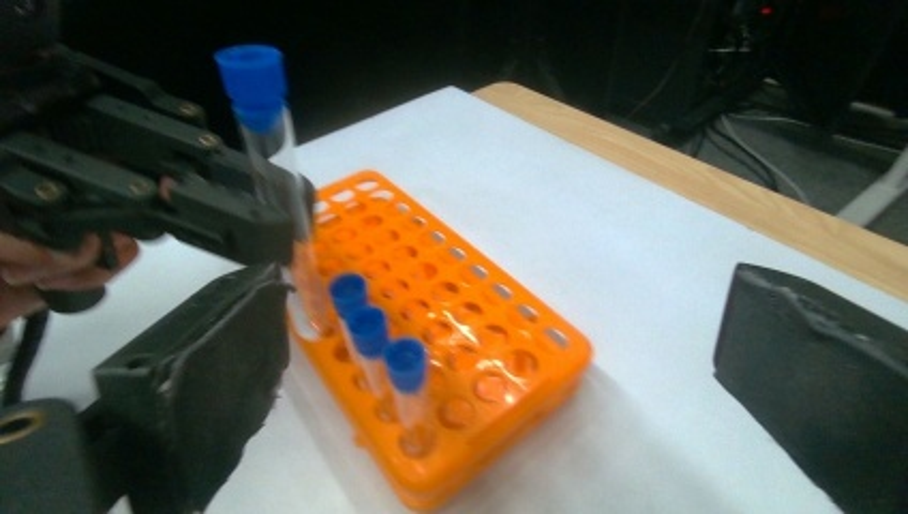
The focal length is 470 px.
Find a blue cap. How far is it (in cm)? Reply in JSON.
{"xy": [405, 352], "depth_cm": 17.4}
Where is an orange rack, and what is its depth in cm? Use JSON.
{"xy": [508, 354], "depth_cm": 25.1}
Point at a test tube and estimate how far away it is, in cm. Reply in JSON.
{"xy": [251, 63], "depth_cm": 12.1}
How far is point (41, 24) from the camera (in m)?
0.165
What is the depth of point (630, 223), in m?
0.395
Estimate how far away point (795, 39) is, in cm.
162.8
